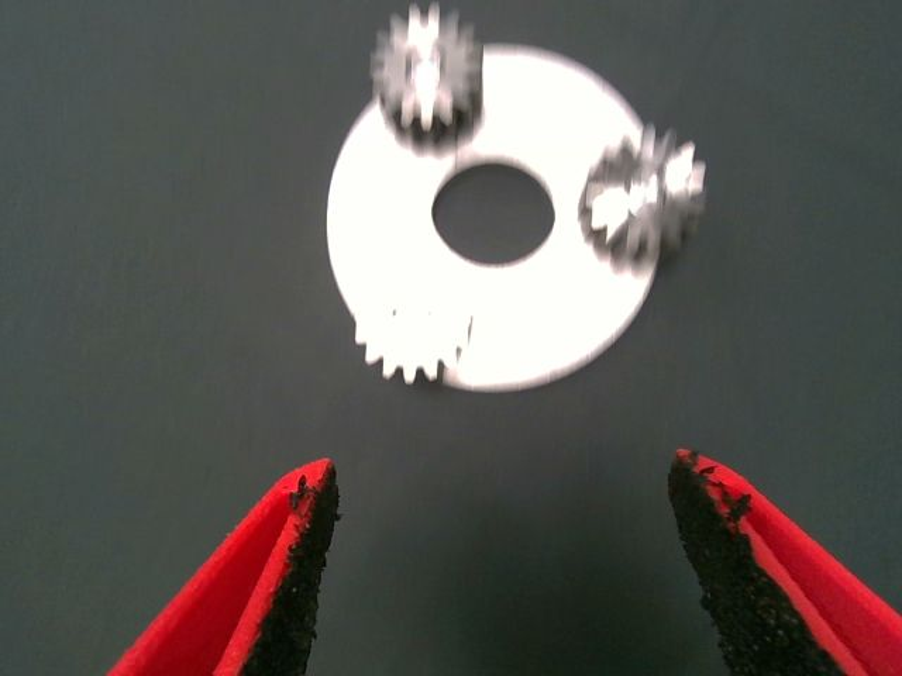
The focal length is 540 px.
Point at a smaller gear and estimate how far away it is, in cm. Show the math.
Location: (643, 197)
Endpoints: (602, 157), (689, 230)
Size in the image = √((689 − 602)² + (230 − 157)²) = 114 px
True size ≈ 4.1 cm
Depth = focal length × true size / size in the image = 540 × 4.1 / 114 = 19.4 cm
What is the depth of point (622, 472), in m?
0.213
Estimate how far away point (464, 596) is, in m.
0.210
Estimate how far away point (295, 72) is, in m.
0.238
